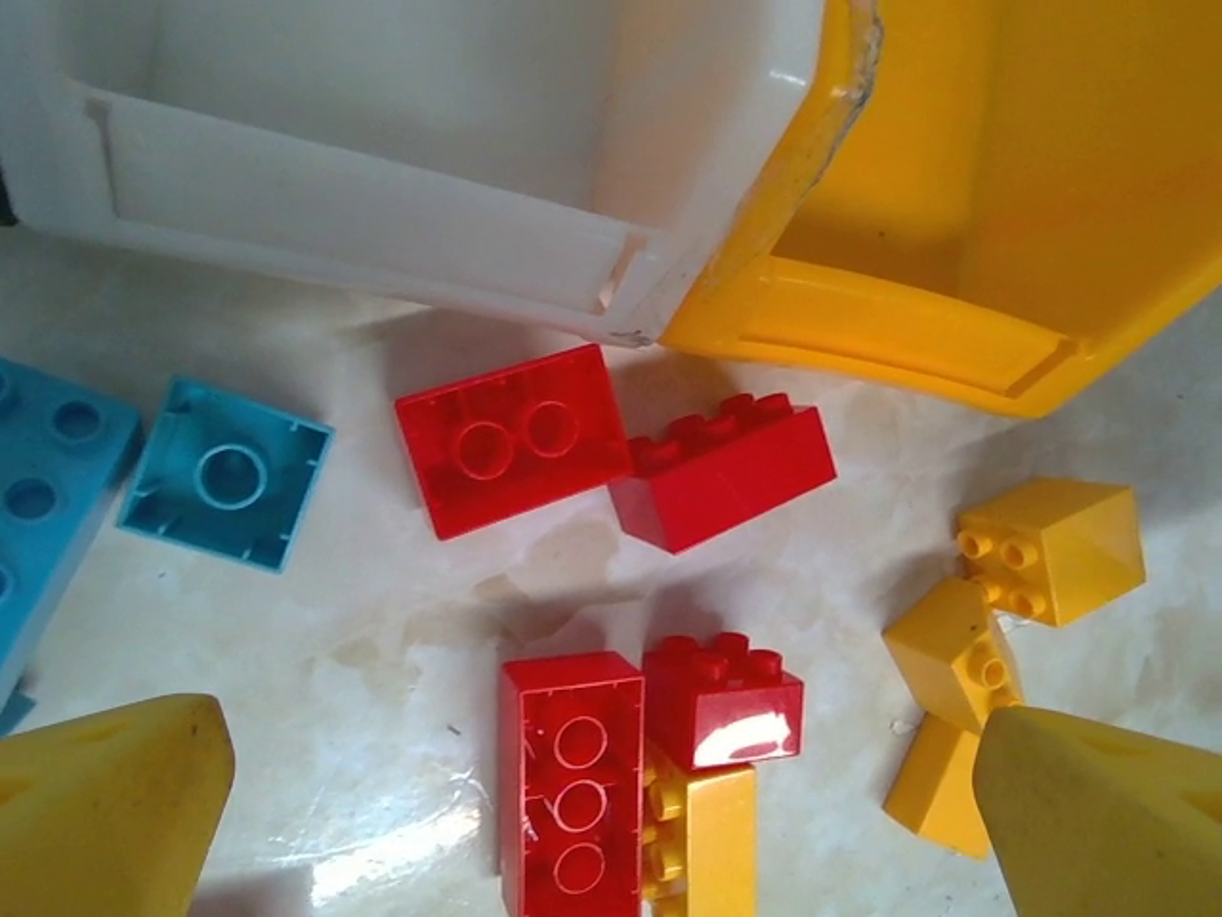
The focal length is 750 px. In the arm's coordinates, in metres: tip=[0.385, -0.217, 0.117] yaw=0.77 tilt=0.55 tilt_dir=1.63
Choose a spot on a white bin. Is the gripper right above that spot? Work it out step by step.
White bin: pixel (384, 134)
Spot straight below the gripper: (452, 584)
Gap right in the image ≈ -0.016 m
Gap up in the image ≈ 0.107 m
Image right, in the arm's axes = (cos(yaw), sin(yaw)) = (cos(0.77), sin(0.77)) = (0.718, 0.696)
Image up, in the arm's axes = (-sin(yaw), cos(yaw)) = (-0.696, 0.718)
Move = gap right · image right + gap up · image up = -0.016 · (0.718, 0.696) + 0.107 · (-0.696, 0.718) = (-0.086, 0.066) m
Target = tip + move = (0.385, -0.217) + (-0.086, 0.066) = (0.299, -0.151) m
Distance to move = √((-0.086)² + 0.066²) = 0.108 m
Lined up (within 0.02 m)? 0.108 ≥ 0.02, so no
